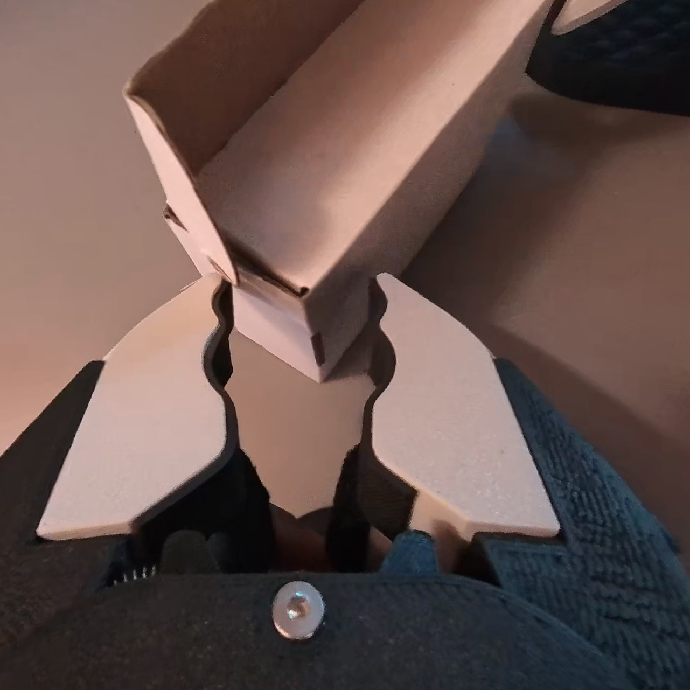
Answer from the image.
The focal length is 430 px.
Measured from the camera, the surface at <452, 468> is 2.9in away.
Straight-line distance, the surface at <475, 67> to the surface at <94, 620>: 6.2in.
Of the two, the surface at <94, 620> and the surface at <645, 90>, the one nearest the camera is the surface at <94, 620>.
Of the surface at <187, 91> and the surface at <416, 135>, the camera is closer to the surface at <187, 91>.
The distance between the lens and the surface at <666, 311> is 8.8in.
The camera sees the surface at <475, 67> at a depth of 5.2in.
